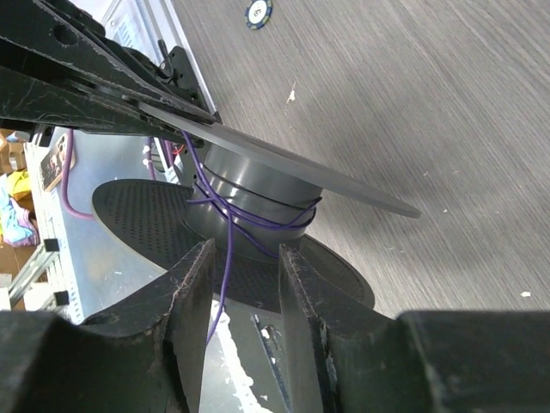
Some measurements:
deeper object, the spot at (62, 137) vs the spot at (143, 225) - the spot at (62, 137)
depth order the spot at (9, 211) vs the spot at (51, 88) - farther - the spot at (9, 211)
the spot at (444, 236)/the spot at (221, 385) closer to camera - the spot at (444, 236)
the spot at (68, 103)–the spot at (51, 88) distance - 0.009 m
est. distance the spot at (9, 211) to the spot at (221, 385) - 2.649 m
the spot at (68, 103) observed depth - 0.156 m
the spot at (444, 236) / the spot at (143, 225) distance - 0.238 m
